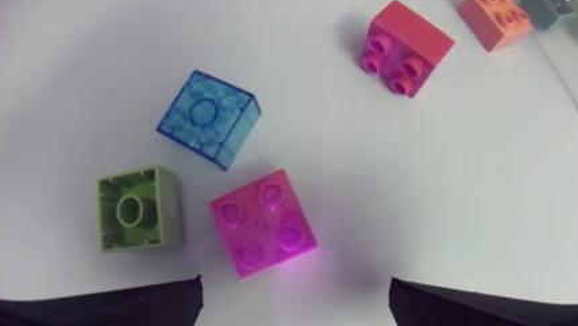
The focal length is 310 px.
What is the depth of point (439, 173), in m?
0.128
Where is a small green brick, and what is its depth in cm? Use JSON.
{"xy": [139, 194], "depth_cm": 11.8}
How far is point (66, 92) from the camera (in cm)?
13.9
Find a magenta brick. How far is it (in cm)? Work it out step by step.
Pixel: (262, 225)
Edge pixels: (244, 185), (278, 263)
Span in pixels = √((278 - 244)² + (263 - 185)²) = 85 px
Actual span ≈ 3.1 cm
Distance from the camera = focal length · actual span / span in pixels = 310 · 3.1 / 85 = 11.3 cm
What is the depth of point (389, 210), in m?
0.127
